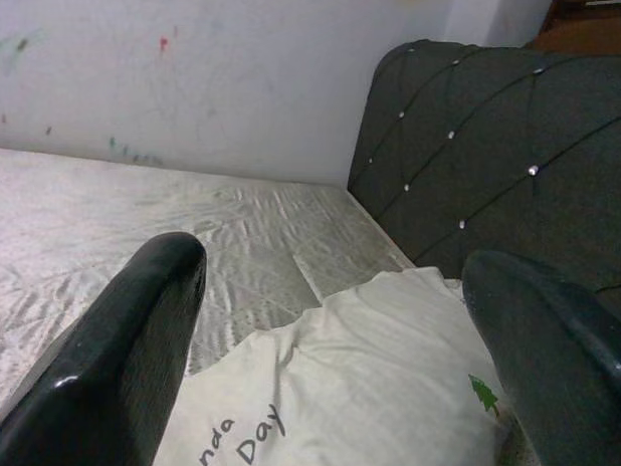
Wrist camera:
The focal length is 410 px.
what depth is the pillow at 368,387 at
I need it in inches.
17.7 in.
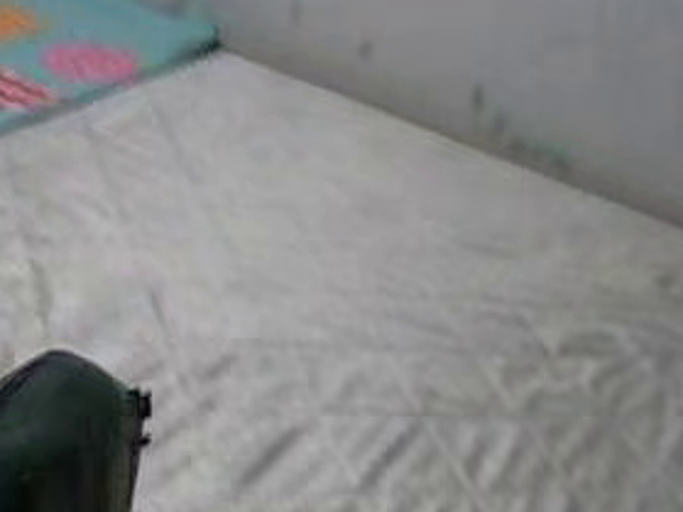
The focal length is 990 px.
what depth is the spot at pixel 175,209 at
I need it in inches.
40.8 in.
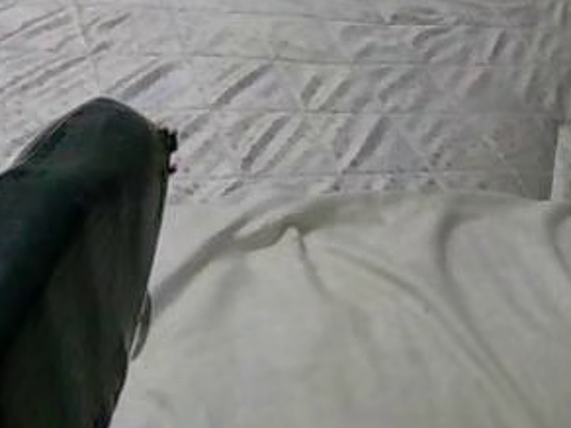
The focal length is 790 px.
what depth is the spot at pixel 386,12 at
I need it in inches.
38.9 in.
